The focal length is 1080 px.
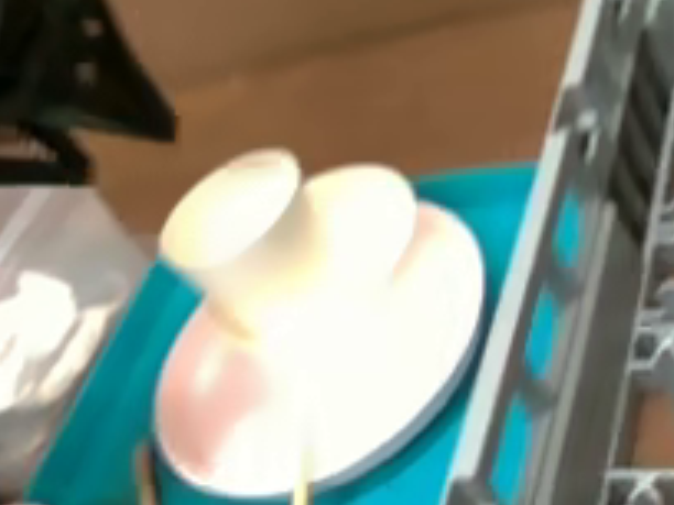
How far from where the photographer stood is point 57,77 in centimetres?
41.1

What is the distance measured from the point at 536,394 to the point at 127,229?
1.477 feet

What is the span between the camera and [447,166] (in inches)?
24.37

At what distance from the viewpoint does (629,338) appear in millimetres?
430

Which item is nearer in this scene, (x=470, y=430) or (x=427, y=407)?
(x=470, y=430)

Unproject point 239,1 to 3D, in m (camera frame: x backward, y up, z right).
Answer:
(-0.795, 0.179, -0.067)

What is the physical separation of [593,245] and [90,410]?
32.8cm

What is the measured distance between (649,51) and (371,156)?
8.09 inches

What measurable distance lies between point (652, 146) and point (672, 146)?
0.039 ft

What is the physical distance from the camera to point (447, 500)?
1.052 ft

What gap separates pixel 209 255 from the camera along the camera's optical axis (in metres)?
0.496

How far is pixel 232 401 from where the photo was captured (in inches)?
20.60

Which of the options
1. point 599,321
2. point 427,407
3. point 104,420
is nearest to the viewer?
point 599,321

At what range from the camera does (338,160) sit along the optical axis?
684mm

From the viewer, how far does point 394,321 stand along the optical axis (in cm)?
48.9

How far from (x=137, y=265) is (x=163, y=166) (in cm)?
13.4

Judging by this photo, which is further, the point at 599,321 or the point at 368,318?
the point at 368,318

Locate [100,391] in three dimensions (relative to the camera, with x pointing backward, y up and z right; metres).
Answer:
(-0.629, -0.081, -0.135)

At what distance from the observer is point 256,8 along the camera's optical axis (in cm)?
79.4

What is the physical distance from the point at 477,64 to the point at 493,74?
0.021m

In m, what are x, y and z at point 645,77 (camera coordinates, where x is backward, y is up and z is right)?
(-0.504, 0.083, 0.147)

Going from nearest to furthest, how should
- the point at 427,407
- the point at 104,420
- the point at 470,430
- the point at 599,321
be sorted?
the point at 470,430 → the point at 599,321 → the point at 427,407 → the point at 104,420
